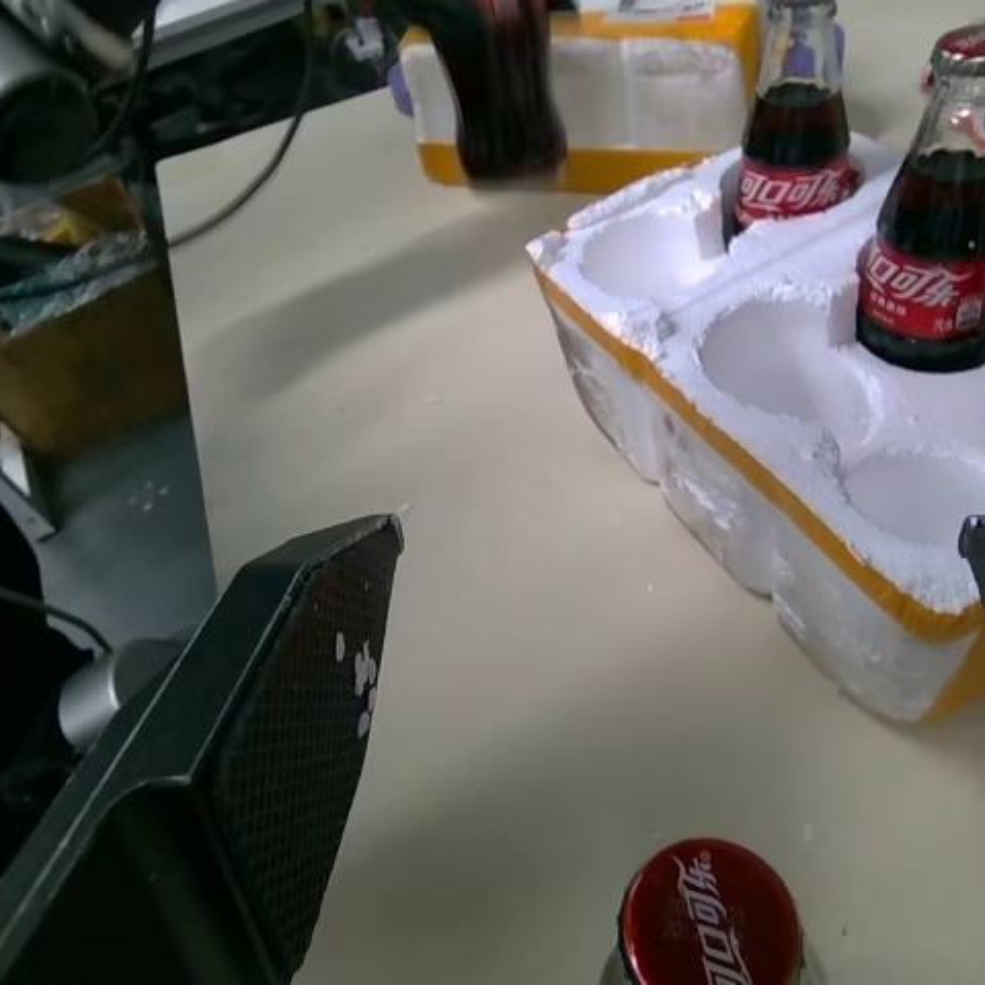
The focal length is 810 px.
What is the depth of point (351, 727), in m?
0.081
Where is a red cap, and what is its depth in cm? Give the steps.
Location: (711, 914)
Edge pixels: (620, 911), (797, 911)
Span in pixels = 797 − 620 = 177 px
True span ≈ 2.9 cm
Distance = focal length × true span / span in pixels = 810 × 2.9 / 177 = 13.3 cm
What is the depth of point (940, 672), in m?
0.251
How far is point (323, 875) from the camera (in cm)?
7.3
